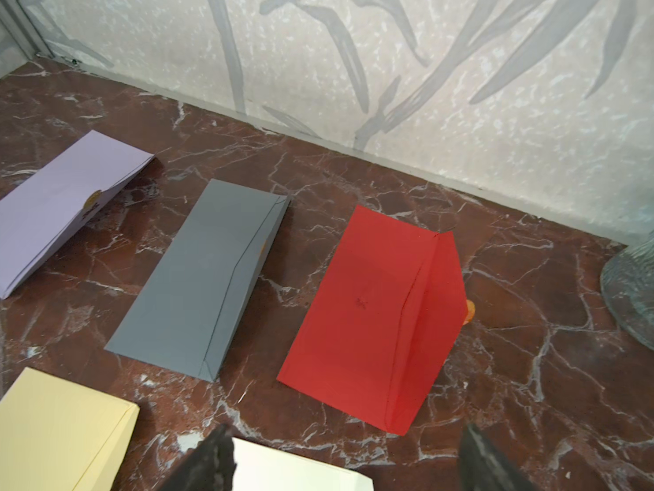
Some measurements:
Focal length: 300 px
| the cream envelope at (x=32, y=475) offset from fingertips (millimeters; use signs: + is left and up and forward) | 247, -153, 76 |
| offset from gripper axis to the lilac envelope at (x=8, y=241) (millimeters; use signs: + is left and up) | 373, -35 |
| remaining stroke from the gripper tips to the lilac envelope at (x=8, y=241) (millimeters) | 239 |
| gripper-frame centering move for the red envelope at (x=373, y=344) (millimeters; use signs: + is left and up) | -27, -111 |
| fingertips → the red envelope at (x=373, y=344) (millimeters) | 208 |
